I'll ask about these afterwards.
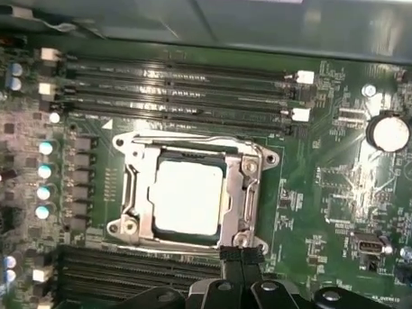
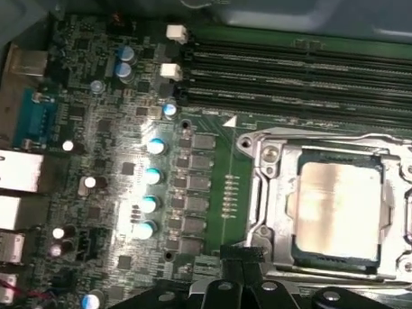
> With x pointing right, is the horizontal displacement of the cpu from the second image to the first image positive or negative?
negative
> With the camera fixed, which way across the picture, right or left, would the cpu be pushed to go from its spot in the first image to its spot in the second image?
right
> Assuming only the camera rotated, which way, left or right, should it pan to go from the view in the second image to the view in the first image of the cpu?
right
